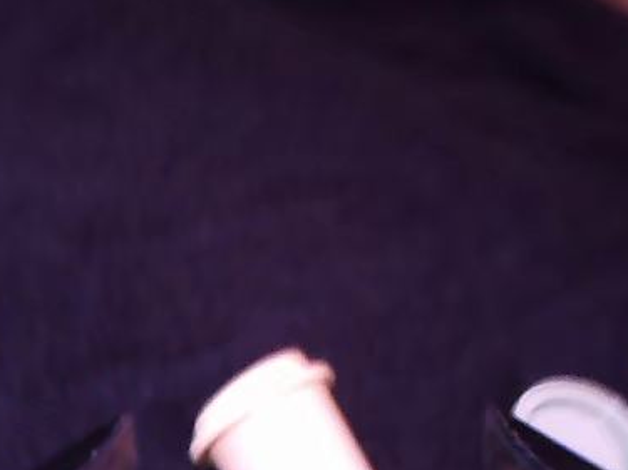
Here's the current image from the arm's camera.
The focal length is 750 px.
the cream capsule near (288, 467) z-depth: 15 centimetres
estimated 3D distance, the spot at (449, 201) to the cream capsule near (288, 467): 14 centimetres
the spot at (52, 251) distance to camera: 21 centimetres
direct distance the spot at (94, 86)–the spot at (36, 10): 5 centimetres
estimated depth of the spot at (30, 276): 20 centimetres
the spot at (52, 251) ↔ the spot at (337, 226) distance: 9 centimetres
